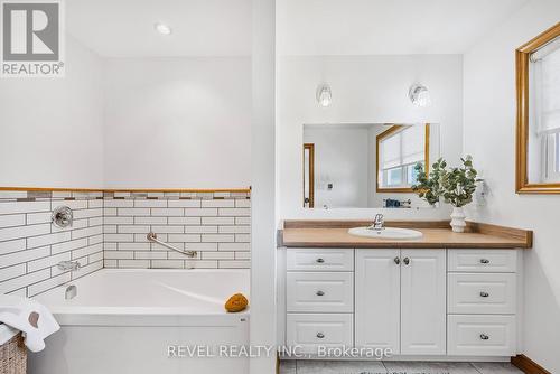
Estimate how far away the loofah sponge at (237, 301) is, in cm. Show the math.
Opposite edges: (224, 304), (248, 304)
Actual size ≈ 13.6 cm
Size in pixels = 248 - 224 = 24 px
Focal length ≈ 300 px
Distance = focal length * actual size / size in pixels = 300 * 13.6 / 24 = 170.0 cm
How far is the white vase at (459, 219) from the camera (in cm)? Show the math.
Opposite edges: (458, 207), (458, 232)
Actual size ≈ 21.0 cm
Size in pixels = 232 - 207 = 25 px
Distance = focal length * actual size / size in pixels = 300 * 21.0 / 25 = 252.0 cm
